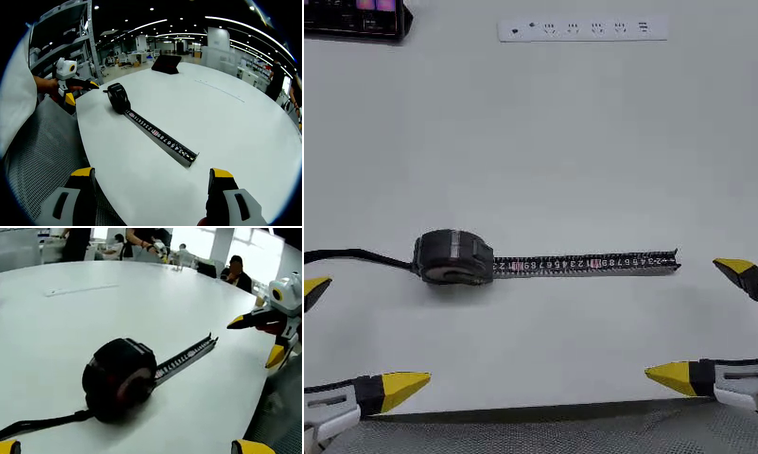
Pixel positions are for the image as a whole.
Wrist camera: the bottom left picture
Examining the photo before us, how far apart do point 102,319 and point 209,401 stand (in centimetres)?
29.3

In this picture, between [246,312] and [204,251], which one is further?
[204,251]

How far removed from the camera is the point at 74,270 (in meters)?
0.84

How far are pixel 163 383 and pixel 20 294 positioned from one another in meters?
0.54

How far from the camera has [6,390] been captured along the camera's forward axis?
188 millimetres

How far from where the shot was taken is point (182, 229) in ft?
18.01

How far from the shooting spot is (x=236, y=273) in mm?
2035

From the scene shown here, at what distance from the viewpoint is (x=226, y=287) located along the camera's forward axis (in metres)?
1.44

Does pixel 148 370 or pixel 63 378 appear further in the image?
pixel 63 378

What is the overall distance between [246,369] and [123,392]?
0.32 m

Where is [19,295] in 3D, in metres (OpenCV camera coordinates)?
(-0.416, -0.160, 0.467)

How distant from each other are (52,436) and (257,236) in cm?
620.3

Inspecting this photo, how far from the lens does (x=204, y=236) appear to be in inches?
202.49

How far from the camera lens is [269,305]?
0.34 meters

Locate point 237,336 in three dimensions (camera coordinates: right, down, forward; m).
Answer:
(0.274, -0.020, 0.534)

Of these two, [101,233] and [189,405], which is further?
[101,233]

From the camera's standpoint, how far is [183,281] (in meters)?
1.09

